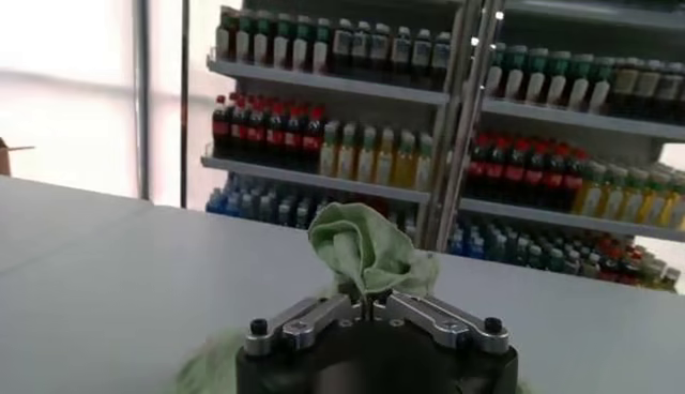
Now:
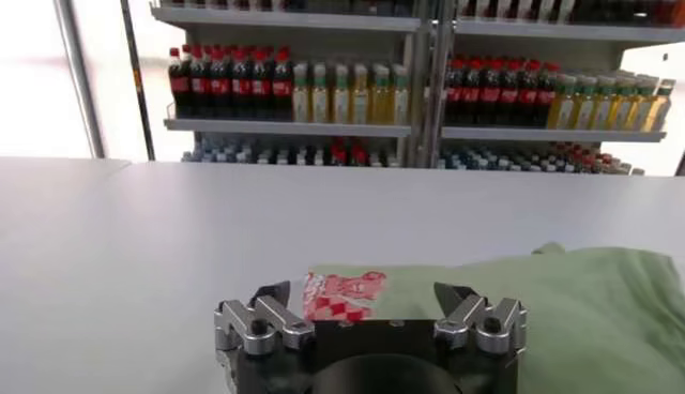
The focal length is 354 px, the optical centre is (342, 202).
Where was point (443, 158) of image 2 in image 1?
[462, 229]
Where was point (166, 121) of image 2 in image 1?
[203, 158]
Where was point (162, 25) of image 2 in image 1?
[215, 74]
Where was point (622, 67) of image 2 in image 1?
[661, 160]
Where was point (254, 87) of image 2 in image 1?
[286, 138]
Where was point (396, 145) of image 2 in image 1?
[417, 209]
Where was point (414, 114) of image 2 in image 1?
[438, 182]
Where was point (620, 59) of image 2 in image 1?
[659, 151]
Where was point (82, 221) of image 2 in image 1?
[88, 256]
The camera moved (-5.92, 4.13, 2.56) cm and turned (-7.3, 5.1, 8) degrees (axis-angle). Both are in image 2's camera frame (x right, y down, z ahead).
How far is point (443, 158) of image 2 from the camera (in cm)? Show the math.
Same point in image 1: (462, 229)
Lens distortion: small
With the camera's turn undone = (462, 229) rotated by (7.3, -5.1, -8) degrees = (427, 169)
Disparity in x = 427 - 443 = -16 px
Pixels from centre = 427 - 342 = 85 px
Depth = (focal length × move right - pixels from centre × move ahead) / disparity = (354 × (-5.92) - 85 × 2.56) / (-16) = (-2095.68 - 217.6) / (-16) = -2313.28 / (-16) = 144.6 cm
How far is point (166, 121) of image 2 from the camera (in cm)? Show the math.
Same point in image 1: (203, 158)
Lens distortion: small
With the camera's turn undone = (203, 158) rotated by (7.3, -5.1, -8) degrees = (153, 132)
Disparity in x = 153 - 166 = -13 px
Pixels from centre = 153 - 342 = -189 px
Depth = (focal length × move right - pixels from centre × move ahead) / disparity = (354 × (-5.92) - (-189) × 2.56) / (-13) = (-2095.68 - (-483.84)) / (-13) = -1611.84 / (-13) = 124.0 cm
